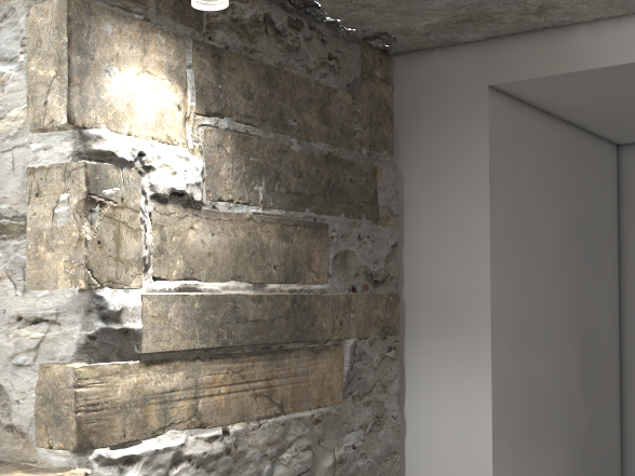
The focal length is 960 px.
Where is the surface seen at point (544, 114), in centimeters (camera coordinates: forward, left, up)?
(325, -75, 41)

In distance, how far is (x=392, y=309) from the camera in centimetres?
286

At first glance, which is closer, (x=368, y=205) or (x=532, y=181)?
(x=368, y=205)

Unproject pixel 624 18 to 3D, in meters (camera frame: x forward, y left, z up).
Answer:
(2.65, -0.82, 0.58)

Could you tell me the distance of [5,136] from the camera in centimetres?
192

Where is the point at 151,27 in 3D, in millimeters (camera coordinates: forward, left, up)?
(2025, 350, 443)

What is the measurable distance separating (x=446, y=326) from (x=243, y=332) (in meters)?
0.85

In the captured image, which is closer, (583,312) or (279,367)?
(279,367)

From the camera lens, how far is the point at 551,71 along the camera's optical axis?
9.01 feet

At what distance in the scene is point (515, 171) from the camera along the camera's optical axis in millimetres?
3008

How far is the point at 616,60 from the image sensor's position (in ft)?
8.71

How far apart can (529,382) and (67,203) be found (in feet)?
5.74

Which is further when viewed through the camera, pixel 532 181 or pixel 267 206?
pixel 532 181

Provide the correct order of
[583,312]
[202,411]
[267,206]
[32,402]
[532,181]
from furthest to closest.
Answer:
[583,312] → [532,181] → [267,206] → [202,411] → [32,402]

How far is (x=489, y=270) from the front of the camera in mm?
2809

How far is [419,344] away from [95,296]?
52.0 inches

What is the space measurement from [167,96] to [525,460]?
1.68m

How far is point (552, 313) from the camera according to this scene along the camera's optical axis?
326 centimetres

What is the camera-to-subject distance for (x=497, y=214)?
2.87 meters

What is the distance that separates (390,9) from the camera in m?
2.54

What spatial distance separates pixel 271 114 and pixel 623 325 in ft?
7.10

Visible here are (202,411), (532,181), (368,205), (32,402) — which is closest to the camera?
(32,402)

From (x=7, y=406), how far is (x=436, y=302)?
141 cm
